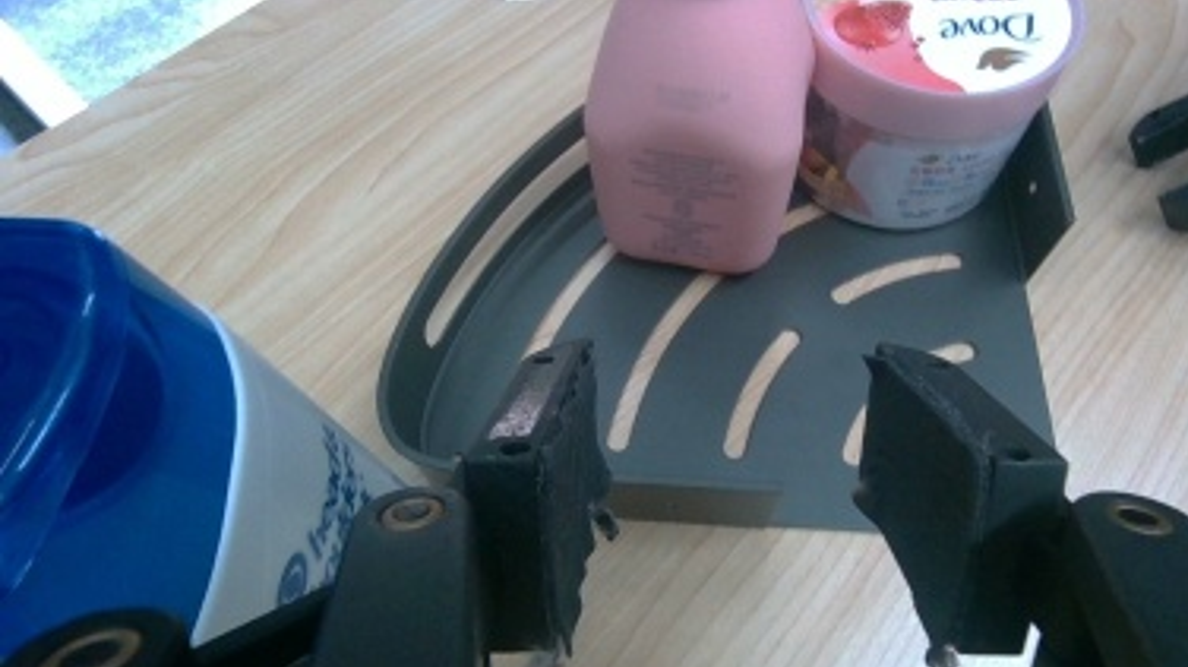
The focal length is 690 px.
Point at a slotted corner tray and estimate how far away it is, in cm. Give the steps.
Position in the image: (949, 336)
Endpoints: (403, 318), (1032, 322)
Size in pixels = √((1032 - 403)² + (322 - 318)²) = 629 px
Actual size ≈ 22.7 cm
Distance from the camera = focal length × actual size / size in pixels = 690 × 22.7 / 629 = 24.9 cm
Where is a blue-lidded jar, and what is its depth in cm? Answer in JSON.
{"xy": [109, 456], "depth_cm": 7.4}
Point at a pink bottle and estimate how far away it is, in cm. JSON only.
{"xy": [696, 131], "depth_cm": 20.0}
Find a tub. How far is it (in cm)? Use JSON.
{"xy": [930, 99], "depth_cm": 21.9}
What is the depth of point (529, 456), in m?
0.077
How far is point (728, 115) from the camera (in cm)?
19.6
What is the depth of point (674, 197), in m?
0.227
